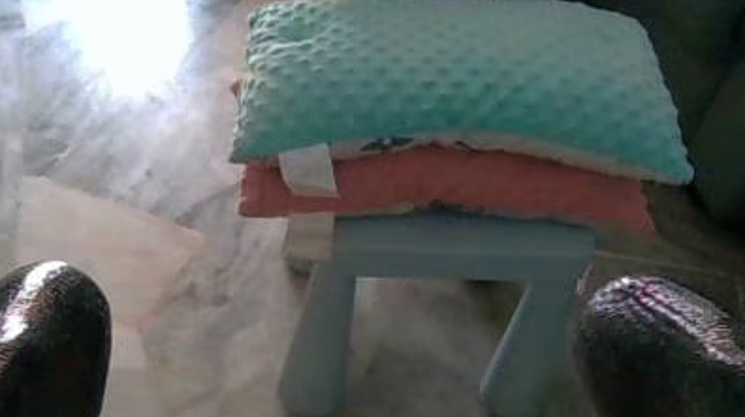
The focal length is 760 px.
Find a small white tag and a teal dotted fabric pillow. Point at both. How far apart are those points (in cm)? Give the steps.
Small white tag: pixel (307, 171), depth: about 73.3 cm
Teal dotted fabric pillow: pixel (459, 83), depth: about 71.8 cm
Difference in the image plane: about 16.6 cm
Depth difference = 73.3 - 71.8 = 1.5 cm
Straight-line distance = sqrt(difference in the image plane^2 + depth difference^2) = sqrt(16.6^2 + 1.5^2) = 16.7 cm
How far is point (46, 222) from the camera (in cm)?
122.9
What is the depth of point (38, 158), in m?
1.34
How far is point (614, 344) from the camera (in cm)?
9.5
